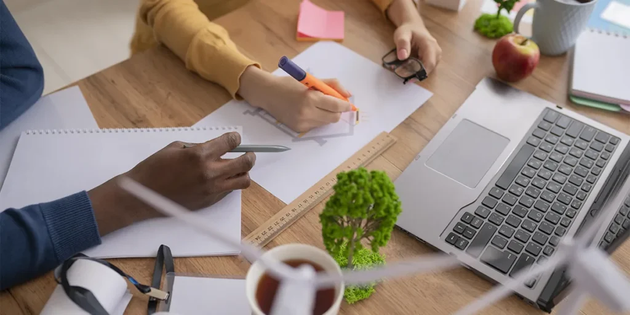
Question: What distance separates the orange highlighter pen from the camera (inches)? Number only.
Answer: 43.7

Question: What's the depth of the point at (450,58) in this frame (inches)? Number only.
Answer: 49.8

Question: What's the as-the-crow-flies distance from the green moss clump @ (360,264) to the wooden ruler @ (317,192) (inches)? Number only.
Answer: 6.1

